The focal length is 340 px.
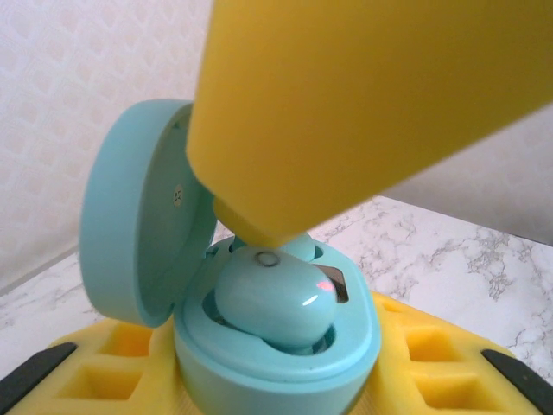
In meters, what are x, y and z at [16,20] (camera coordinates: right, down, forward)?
(-0.332, -0.240, 0.430)

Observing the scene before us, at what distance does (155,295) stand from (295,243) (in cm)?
3.5

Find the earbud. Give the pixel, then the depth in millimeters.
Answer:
(275,302), 54 millimeters

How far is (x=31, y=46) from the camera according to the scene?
451 mm

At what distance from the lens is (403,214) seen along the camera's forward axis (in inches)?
25.69

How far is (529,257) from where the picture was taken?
1.801 ft

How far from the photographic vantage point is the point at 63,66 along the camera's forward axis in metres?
0.492

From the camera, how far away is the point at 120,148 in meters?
0.046

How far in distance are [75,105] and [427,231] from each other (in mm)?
630

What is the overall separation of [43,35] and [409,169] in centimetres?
58.9

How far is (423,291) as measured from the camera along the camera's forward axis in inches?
19.33

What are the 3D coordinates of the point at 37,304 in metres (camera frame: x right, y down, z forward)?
(-0.337, 0.139, 0.473)

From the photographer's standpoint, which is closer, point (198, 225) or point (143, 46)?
point (198, 225)

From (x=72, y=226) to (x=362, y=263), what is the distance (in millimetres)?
504

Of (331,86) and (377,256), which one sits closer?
(331,86)

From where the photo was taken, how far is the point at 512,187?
625 millimetres

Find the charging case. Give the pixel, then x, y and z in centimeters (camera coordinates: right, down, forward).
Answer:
(276, 364), at (0.0, 2.3, 4.8)

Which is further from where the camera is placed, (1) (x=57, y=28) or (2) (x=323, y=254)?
(1) (x=57, y=28)

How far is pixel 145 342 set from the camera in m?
0.067
